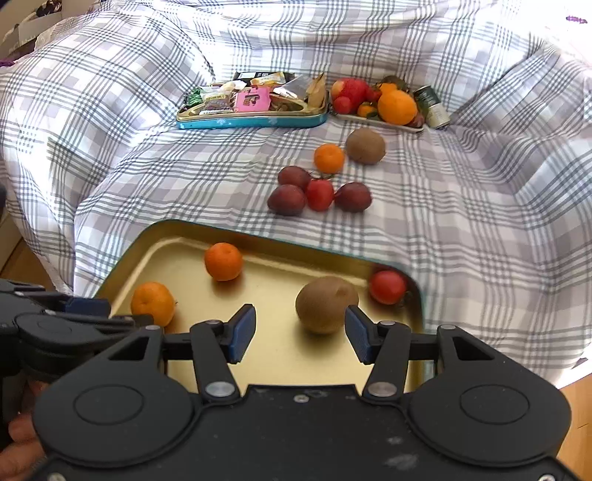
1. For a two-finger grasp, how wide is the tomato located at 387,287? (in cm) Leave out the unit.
3.9
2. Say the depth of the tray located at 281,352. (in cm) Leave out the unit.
23.6
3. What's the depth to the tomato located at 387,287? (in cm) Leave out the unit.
25.8
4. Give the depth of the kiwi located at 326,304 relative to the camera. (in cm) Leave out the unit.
22.3
